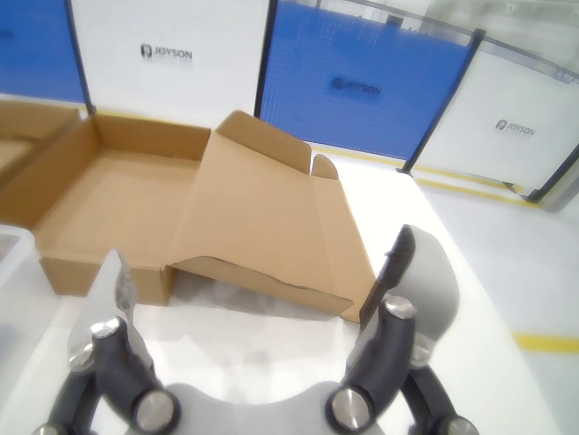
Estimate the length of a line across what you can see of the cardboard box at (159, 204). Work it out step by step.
Actual size ~ 49.3 cm
Edge pixels: (0, 191), (353, 221)
Size in the image = sqrt((353 - 0)**2 + (221 - 191)**2) = 354 px
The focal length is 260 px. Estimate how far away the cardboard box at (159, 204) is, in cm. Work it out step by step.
Distance = focal length * actual size / size in the image = 260 * 49.3 / 354 = 36.2 cm
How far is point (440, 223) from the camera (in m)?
0.48
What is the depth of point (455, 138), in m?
2.31
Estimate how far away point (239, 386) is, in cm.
24.3
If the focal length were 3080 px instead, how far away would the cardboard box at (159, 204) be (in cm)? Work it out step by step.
Distance = focal length * actual size / size in the image = 3080 * 49.3 / 354 = 428.9 cm
